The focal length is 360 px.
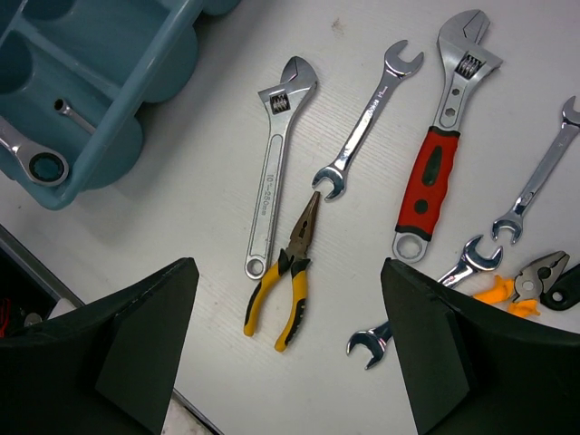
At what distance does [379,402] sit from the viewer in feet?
1.089

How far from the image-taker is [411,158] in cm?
35.1

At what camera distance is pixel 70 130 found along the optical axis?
470mm

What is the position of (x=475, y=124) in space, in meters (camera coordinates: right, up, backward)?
(0.180, 0.087, -0.338)

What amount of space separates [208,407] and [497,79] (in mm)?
441

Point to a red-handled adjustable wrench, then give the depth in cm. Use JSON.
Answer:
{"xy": [444, 154], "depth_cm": 33.0}

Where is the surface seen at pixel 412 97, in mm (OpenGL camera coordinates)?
(127, 119, -358)

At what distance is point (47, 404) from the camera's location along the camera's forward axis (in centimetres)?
6.1

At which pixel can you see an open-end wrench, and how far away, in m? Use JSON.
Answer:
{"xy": [368, 122], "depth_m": 0.364}

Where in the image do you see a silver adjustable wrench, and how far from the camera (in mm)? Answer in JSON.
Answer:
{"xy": [275, 164], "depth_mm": 382}

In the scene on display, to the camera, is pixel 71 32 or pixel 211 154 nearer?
pixel 211 154

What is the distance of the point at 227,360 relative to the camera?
37.8 cm

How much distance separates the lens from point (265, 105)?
39.1 cm

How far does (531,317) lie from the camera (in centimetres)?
30.6

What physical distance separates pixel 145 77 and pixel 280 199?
179 millimetres

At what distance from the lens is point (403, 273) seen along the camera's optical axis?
0.120 meters

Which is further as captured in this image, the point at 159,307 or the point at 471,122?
the point at 471,122

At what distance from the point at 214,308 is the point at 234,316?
0.082 feet

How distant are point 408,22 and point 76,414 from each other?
0.419 meters

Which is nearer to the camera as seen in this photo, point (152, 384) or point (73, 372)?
point (73, 372)
